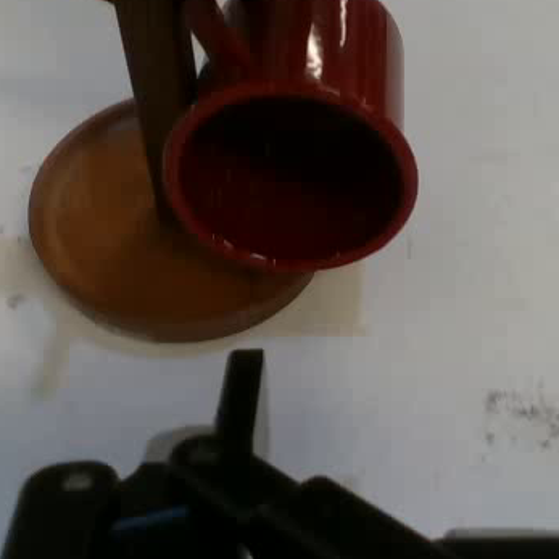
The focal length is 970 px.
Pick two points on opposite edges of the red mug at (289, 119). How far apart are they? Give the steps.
Real size ≈ 7.8 cm
Opposite edges: (188, 110), (399, 130)
Apparent size = √((399 − 188)² + (130 − 110)²) = 212 px
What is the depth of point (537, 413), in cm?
40.9
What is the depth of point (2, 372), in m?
0.431
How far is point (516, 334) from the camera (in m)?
0.434
